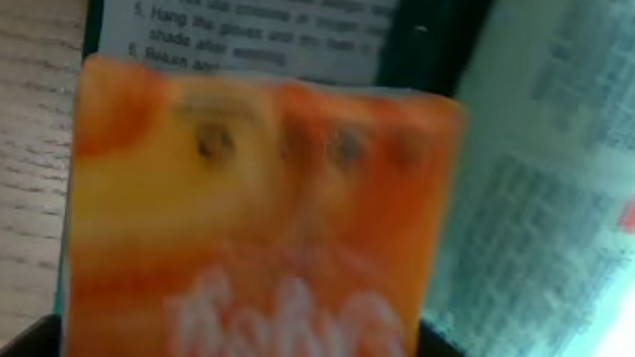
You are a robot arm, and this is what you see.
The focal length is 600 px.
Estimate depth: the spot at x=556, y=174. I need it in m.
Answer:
0.091 m
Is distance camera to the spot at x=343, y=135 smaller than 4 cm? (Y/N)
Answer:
N
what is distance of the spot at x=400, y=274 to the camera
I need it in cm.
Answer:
7.9 cm
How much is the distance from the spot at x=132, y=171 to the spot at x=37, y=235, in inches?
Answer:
2.7 in
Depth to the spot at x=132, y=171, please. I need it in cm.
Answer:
6.9 cm
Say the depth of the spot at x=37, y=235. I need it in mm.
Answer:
123 mm
